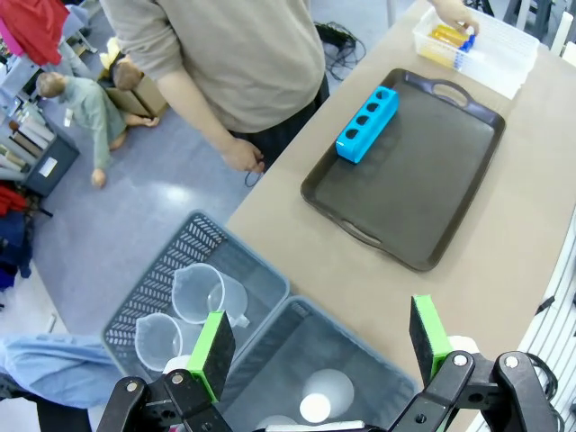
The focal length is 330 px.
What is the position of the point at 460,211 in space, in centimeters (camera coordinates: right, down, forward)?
(30.5, -1.7, 53.3)

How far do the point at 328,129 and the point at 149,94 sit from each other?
1.767 m

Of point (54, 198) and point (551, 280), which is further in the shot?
point (54, 198)

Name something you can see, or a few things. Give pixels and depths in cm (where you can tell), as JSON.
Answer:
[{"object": "flask", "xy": [315, 408], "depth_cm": 36.6}, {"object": "beakers", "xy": [193, 307]}]

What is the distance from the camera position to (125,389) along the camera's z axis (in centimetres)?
8.5

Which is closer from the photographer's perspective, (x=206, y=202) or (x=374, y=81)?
(x=374, y=81)

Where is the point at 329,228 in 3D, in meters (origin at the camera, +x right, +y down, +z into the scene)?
(0.073, 0.013, 0.604)

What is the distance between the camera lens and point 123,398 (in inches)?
3.19

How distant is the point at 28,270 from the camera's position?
202.2 cm

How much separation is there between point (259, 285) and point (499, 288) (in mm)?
436

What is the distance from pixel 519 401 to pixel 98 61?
12.820 ft

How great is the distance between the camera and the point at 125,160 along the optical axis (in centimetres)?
213.0

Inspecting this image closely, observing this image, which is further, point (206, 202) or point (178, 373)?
point (206, 202)

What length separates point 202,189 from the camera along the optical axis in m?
1.859

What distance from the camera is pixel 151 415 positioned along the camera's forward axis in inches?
3.32

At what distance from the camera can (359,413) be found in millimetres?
466

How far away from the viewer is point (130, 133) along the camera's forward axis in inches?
87.79

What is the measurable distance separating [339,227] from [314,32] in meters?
0.481
